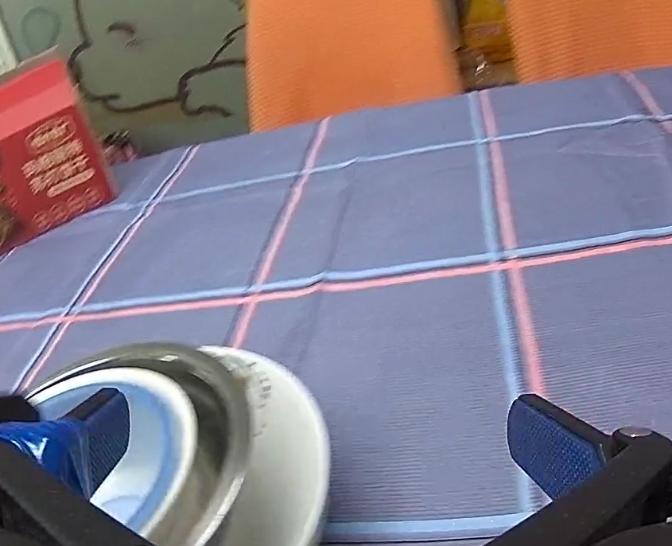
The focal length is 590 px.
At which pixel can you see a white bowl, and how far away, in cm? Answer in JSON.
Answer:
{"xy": [283, 449], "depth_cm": 20.5}

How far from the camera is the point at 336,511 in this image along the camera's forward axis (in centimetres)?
22.5

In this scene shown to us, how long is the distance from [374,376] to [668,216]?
0.20 metres

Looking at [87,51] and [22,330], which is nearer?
[22,330]

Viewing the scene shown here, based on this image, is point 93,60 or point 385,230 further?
point 93,60

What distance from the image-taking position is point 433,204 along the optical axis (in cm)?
40.1

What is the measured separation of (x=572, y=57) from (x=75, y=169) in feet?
2.51

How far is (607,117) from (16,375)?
0.49 meters

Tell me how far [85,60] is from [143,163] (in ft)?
3.97

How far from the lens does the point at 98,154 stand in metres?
0.55

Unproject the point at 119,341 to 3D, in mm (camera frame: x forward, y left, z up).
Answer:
(363, 139, -45)

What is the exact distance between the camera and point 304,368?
30.1 cm

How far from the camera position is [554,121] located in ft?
1.50

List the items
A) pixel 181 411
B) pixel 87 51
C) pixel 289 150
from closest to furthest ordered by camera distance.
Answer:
pixel 181 411 < pixel 289 150 < pixel 87 51

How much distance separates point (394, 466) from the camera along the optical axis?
23.7cm

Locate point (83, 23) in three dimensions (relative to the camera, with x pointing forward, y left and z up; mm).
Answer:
(1519, 738, 726)

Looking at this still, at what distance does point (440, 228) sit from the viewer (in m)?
0.37

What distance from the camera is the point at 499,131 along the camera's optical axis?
0.47 metres
